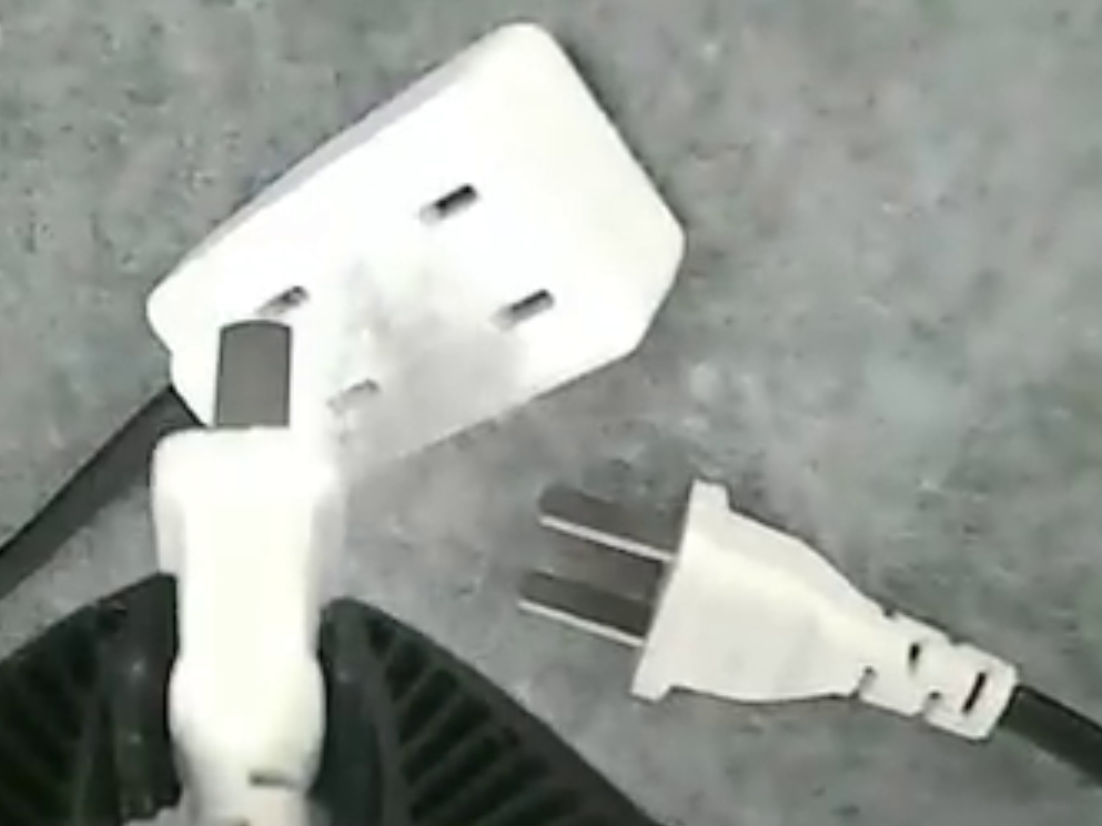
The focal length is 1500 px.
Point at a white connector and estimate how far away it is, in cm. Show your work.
Location: (734, 614)
Edges: (760, 702), (782, 530)
Span in pixels = sqrt((782 - 760)^2 + (702 - 530)^2) = 173 px
Real span: about 2.0 cm
Distance = focal length * real span / span in pixels = 1500 * 2.0 / 173 = 17.3 cm
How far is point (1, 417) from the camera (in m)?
0.196
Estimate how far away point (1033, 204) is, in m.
0.147
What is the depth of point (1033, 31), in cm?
14.0
